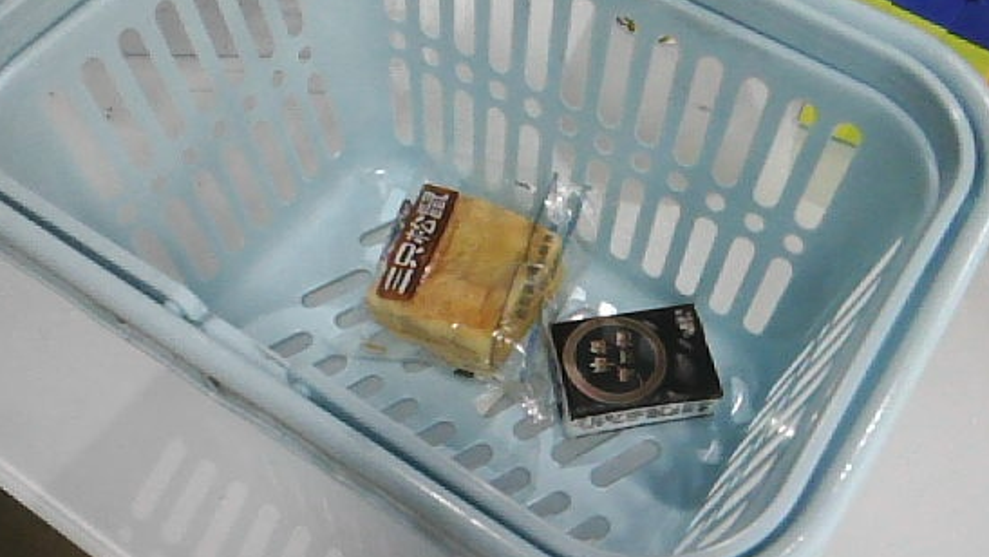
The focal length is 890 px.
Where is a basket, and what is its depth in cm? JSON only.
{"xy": [197, 158], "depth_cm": 39.3}
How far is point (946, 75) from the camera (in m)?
0.294
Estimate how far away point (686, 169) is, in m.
0.380
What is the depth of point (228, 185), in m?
0.418
